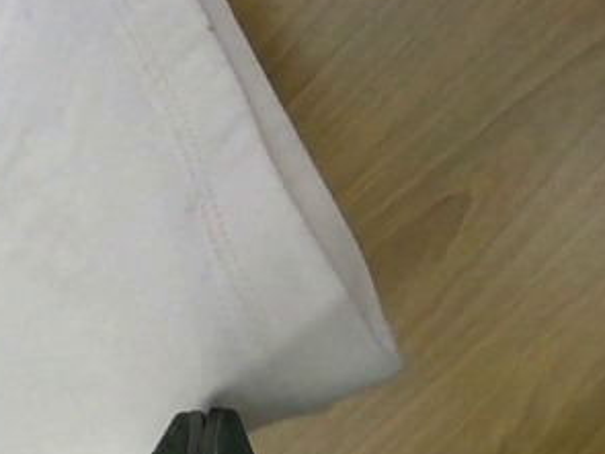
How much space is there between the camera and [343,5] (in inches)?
11.77

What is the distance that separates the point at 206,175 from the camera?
299 mm

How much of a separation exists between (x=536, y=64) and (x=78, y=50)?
166 millimetres

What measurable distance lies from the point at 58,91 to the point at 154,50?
0.135ft

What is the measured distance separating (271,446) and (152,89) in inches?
5.89

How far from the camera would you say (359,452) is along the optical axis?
0.32 m

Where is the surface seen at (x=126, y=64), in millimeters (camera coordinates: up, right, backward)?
(60, -66, -305)

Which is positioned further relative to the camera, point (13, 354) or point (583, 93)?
point (13, 354)

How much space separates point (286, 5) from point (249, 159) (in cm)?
5.7

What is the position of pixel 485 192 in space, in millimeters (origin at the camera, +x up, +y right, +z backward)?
(12, 66, -304)

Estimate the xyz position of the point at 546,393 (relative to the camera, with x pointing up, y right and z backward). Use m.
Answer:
(-0.064, 0.094, -0.313)

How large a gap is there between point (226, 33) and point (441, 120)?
0.276ft

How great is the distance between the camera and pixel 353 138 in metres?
0.30

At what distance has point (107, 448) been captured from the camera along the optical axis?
0.32 metres

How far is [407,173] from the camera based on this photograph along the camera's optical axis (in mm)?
305

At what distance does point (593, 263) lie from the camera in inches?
11.96

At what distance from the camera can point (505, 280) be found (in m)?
0.31

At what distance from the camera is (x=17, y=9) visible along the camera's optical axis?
309 mm

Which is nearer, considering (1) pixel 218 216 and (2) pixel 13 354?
(1) pixel 218 216

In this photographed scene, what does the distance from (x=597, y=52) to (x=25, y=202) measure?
0.22 m
